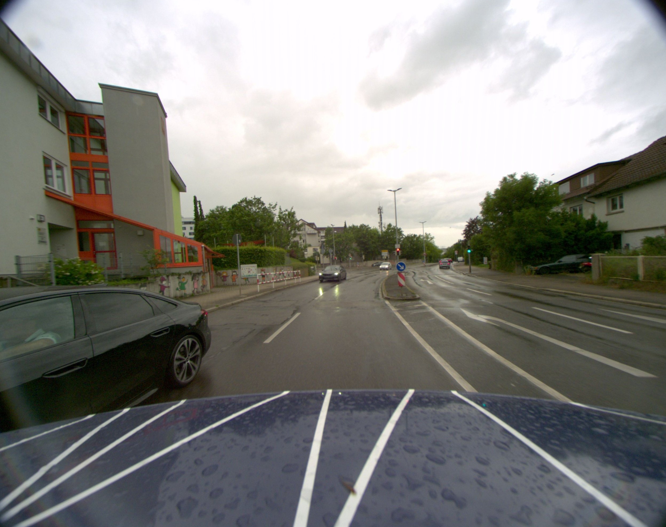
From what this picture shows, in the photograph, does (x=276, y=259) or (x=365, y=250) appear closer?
(x=276, y=259)

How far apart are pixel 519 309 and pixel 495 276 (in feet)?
46.8

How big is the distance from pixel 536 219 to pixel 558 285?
8.47m

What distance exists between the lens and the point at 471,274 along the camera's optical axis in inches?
964

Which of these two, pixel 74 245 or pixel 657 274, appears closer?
pixel 657 274

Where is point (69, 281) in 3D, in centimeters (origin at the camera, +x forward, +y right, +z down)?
(721, -796, 56)

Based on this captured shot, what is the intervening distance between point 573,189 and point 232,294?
31.7 m

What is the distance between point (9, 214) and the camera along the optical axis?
9.38m

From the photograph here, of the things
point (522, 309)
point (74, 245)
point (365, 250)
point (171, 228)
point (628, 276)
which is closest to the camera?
point (522, 309)

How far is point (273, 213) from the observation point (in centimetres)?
4662

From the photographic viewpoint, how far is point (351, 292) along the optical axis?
13282 millimetres

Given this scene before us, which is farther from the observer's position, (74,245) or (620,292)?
(74,245)

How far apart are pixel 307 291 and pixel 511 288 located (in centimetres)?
1130

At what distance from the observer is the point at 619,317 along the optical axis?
21.4 ft

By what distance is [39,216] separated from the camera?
1080 centimetres

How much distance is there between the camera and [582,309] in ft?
24.9

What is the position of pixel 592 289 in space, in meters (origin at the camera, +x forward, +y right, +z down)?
(10.87, 11.41, 1.15)

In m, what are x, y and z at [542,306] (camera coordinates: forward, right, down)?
(8.31, 7.08, 1.44)

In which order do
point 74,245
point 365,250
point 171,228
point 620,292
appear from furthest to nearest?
1. point 365,250
2. point 171,228
3. point 74,245
4. point 620,292

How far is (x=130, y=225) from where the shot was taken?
44.4 feet

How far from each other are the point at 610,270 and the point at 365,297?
39.2 feet

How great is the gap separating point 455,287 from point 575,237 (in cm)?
1294

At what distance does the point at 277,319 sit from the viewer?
7.86m
